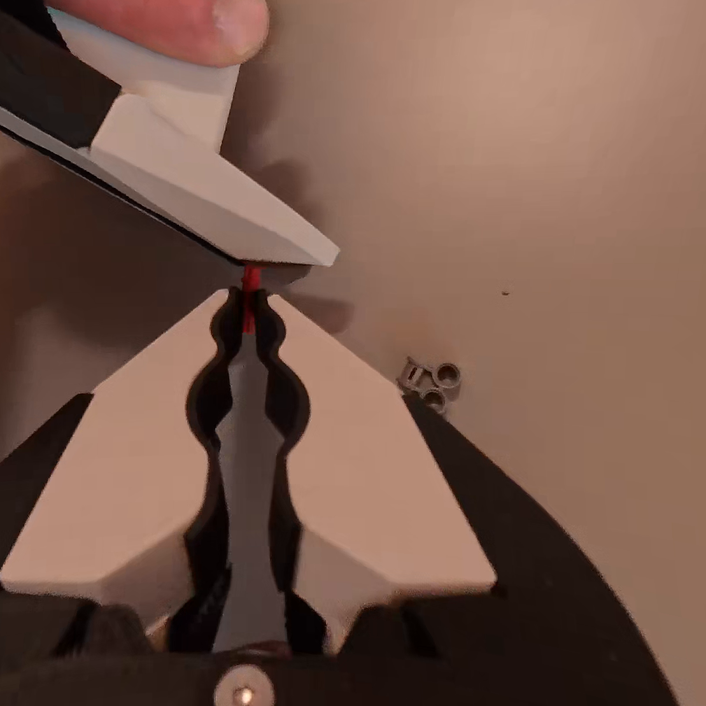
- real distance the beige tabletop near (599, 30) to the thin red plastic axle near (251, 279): 0.110 m
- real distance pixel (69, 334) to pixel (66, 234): 0.040 m
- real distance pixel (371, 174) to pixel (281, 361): 0.082 m
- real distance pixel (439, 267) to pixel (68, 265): 0.141 m
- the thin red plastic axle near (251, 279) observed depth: 0.142 m
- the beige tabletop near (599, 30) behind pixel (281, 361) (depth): 0.044 m
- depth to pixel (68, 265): 0.185 m
